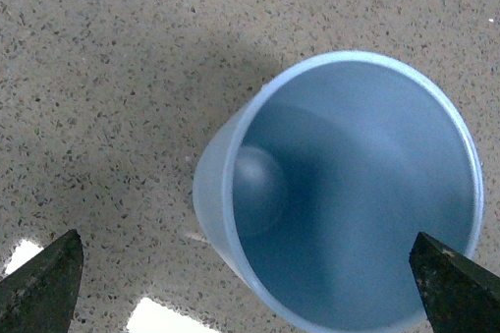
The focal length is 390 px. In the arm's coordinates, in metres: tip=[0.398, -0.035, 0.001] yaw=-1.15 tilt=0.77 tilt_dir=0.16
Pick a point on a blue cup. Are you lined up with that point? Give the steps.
Blue cup: at (350, 157)
Spot straight below the gripper: (246, 247)
Offset right in the image ≈ 0.061 m
Offset up in the image ≈ 0.039 m
Image right, in the arm's axes = (cos(yaw), sin(yaw)) = (cos(-1.15), sin(-1.15)) = (0.408, -0.913)
Image up, in the arm's axes = (-sin(yaw), cos(yaw)) = (0.913, 0.408)
Move = offset right * image right + offset up * image up = 0.061 * (0.408, -0.913) + 0.039 * (0.913, 0.408) = (0.060, -0.040) m
New position = tip + move = (0.398, -0.035) + (0.060, -0.040) = (0.458, -0.075) m
Distance to move = sqrt(0.060^2 + (-0.040)^2) = 0.072 m
Lined up (within 0.02 m)? 0.072 >= 0.02, so no
